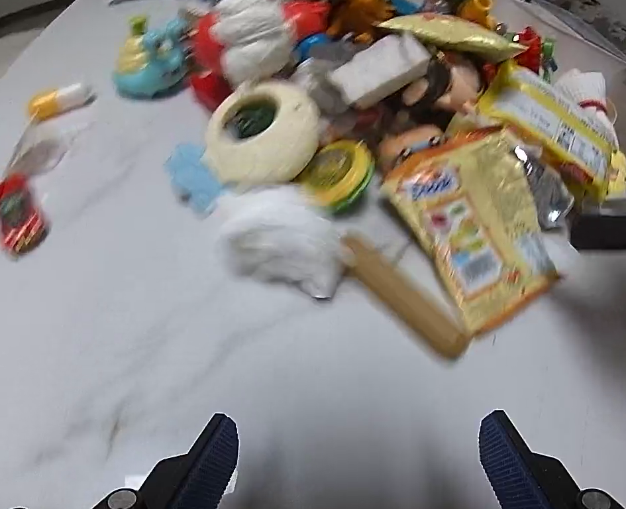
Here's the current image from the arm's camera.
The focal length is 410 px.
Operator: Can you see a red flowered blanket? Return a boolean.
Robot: false
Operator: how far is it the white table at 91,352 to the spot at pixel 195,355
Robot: 5.4 cm
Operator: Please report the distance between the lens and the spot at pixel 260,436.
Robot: 16.3 cm
